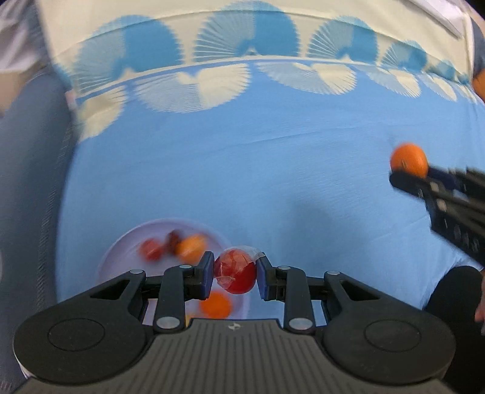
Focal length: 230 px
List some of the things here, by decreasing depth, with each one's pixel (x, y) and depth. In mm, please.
1. blue tablecloth: [289, 161]; 346 mm
2. light purple plate: [123, 256]; 264 mm

